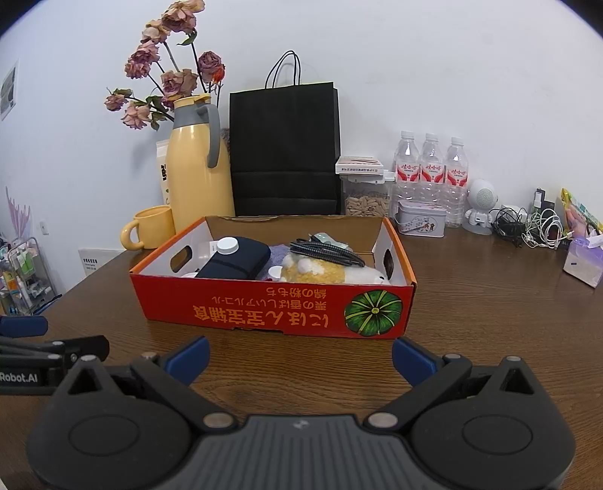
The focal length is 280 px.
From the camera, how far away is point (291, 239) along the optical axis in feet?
1.613

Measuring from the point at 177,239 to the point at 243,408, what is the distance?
28.8cm

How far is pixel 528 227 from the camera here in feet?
1.752

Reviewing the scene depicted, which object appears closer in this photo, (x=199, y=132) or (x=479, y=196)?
(x=199, y=132)

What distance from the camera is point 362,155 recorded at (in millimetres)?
649

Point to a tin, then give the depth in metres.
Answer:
(420,222), 0.556 metres

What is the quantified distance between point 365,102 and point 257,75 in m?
0.291

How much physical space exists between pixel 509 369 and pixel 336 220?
1.350 ft

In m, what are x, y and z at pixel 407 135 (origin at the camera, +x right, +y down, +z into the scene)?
(0.247, -0.320, 0.570)

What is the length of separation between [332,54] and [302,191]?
372mm

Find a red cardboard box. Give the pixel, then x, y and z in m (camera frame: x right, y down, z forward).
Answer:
(264, 305), at (-0.039, 0.035, 0.286)

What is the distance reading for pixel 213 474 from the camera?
3.8 centimetres

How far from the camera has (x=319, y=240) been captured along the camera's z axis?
38.1cm

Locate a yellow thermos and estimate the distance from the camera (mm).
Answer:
(200, 166), 491 mm

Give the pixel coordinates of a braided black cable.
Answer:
(328, 251)

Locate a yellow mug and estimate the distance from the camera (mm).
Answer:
(149, 228), 537 mm

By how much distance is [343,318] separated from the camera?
28.1 cm

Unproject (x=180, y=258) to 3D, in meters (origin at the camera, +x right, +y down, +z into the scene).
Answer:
(-0.194, -0.021, 0.416)

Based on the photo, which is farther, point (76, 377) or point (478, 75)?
point (478, 75)

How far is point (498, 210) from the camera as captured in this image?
1.909 feet

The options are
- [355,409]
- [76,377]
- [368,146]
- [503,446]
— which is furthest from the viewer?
[368,146]

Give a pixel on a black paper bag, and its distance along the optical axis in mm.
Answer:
(285, 149), 581 mm

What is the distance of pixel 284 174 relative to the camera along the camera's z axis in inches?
23.74
